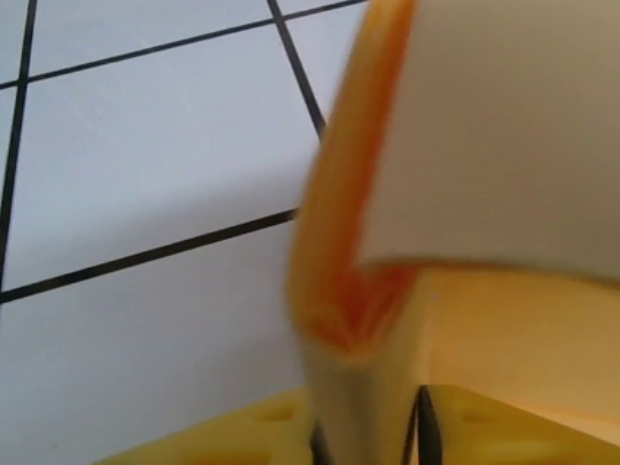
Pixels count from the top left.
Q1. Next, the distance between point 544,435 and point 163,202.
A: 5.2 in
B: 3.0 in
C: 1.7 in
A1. A

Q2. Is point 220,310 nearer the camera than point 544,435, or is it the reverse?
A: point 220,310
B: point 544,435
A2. B

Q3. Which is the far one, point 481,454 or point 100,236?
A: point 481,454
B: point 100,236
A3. B

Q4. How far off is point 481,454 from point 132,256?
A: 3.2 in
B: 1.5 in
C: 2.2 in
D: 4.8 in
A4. D

